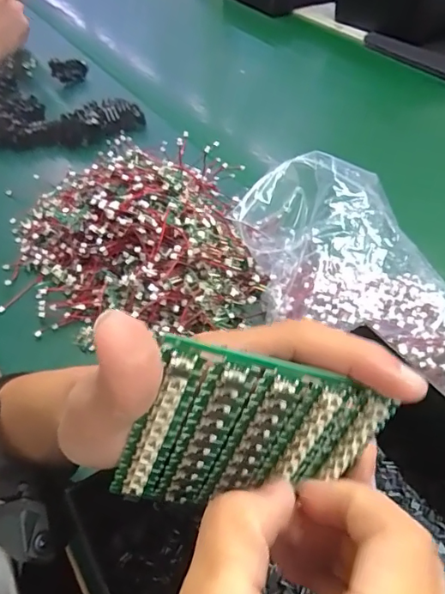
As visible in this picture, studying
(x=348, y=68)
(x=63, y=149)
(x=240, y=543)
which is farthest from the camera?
(x=348, y=68)

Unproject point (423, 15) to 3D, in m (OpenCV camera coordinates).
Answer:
(0.344, -0.480, 0.919)

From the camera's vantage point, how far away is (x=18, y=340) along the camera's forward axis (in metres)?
0.42

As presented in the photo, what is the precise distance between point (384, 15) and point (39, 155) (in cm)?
71.6

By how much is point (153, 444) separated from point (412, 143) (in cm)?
73.8

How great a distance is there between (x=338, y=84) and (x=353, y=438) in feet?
2.49

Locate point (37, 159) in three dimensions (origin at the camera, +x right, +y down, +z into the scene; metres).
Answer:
(-0.225, -0.165, 0.617)

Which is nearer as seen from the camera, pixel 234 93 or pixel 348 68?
pixel 348 68

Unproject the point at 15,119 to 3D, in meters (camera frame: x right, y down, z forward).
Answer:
(-0.262, -0.220, 0.642)

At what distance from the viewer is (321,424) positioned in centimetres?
18.0

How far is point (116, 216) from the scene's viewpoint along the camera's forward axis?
1.439 feet

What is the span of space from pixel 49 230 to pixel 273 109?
0.53 metres

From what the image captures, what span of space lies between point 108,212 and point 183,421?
295mm

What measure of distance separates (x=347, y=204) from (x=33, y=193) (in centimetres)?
36.1

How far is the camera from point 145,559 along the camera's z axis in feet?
0.83

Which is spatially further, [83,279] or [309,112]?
[309,112]

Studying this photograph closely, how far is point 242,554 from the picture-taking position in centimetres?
14.5

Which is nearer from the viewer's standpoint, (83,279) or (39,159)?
(83,279)

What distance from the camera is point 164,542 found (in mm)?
258

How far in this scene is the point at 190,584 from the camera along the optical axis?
0.14m

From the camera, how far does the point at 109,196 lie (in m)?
0.44

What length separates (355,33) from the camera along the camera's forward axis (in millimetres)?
901

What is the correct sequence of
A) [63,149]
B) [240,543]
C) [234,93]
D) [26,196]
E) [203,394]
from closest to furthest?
[240,543] → [203,394] → [26,196] → [63,149] → [234,93]
